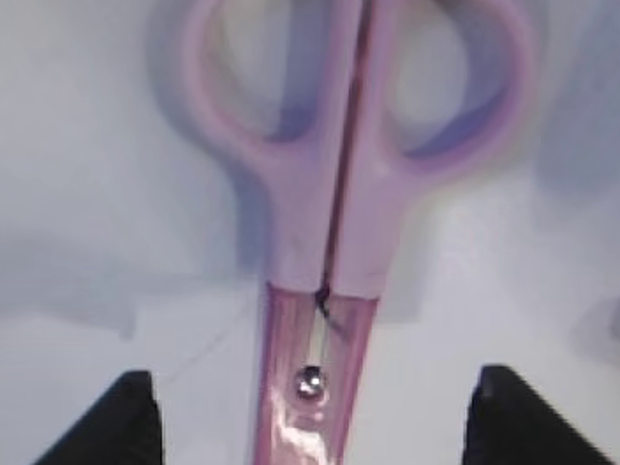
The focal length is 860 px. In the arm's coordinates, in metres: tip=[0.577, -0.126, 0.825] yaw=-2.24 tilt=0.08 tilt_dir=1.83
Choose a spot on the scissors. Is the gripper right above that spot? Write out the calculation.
Scissors: pixel (340, 182)
Going straight down, the gripper lands at: (314, 296)
Error right in the picture: about 0.004 m
Error up in the picture: about 0.020 m
Picture right, in the arm's axes = (cos(yaw), sin(yaw)) = (cos(-2.24), sin(-2.24)) = (-0.620, -0.784)
Picture up, in the arm's axes = (-sin(yaw), cos(yaw)) = (0.784, -0.620)
Move = error right * picture right + error up * picture up = 0.004 * (-0.620, -0.784) + 0.020 * (0.784, -0.620) = (0.013, -0.016) m
Target = tip + move = (0.577, -0.126) + (0.013, -0.016) = (0.590, -0.142) m
Distance to move = sqrt(0.013^2 + (-0.016)^2) = 0.021 m
Lined up (within 0.02 m)? 0.021 >= 0.02, so no
